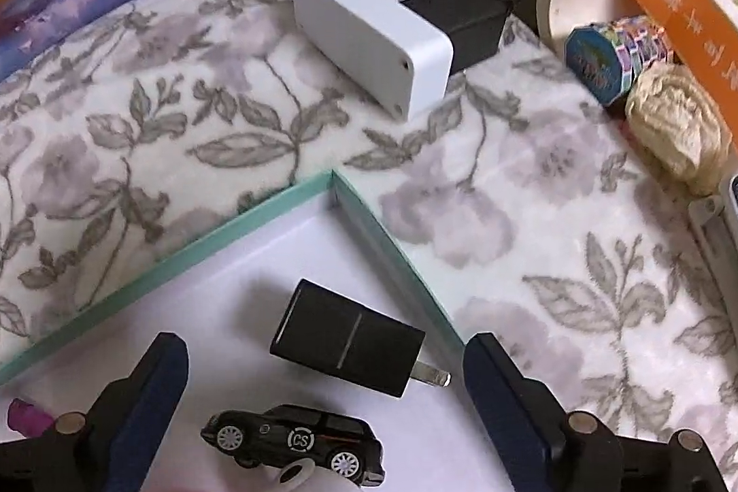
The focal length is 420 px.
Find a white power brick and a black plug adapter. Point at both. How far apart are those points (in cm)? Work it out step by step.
White power brick: at (369, 39), depth ≈ 20.2 cm
Black plug adapter: at (348, 335), depth ≈ 14.5 cm
Difference across the image ≈ 13.7 cm
Depth difference = 20.2 - 14.5 = 5.7 cm
Straight-line distance = √(difference across the image² + depth difference²) = √(13.7² + 5.7²) = 14.8 cm
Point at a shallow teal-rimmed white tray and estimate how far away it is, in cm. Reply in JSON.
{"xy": [222, 235], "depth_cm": 18.3}
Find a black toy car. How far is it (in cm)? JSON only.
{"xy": [297, 437], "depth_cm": 14.0}
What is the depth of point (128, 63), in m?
0.278
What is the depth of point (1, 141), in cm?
27.2
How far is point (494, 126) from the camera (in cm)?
22.0
